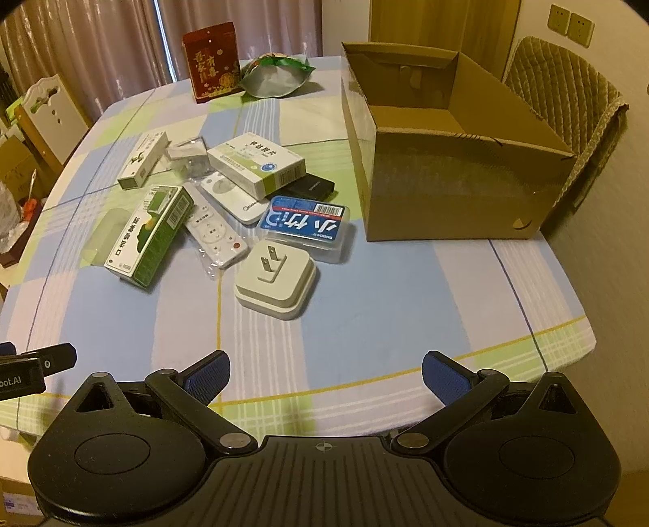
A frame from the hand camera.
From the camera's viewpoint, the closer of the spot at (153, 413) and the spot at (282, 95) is the spot at (153, 413).
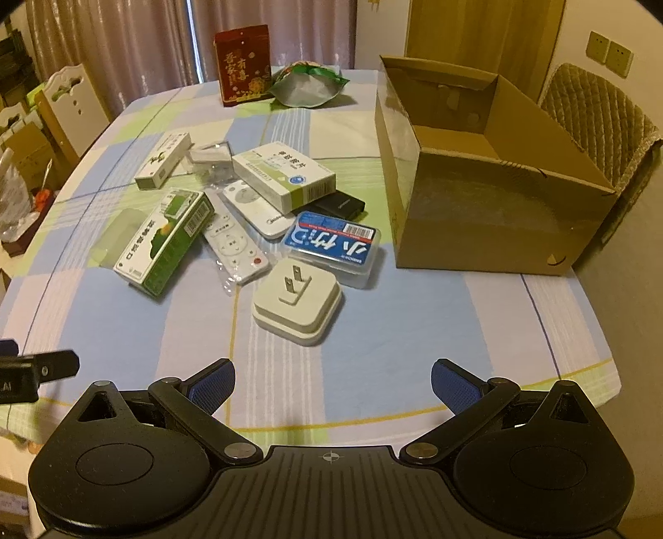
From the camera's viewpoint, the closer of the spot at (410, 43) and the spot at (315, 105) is the spot at (315, 105).
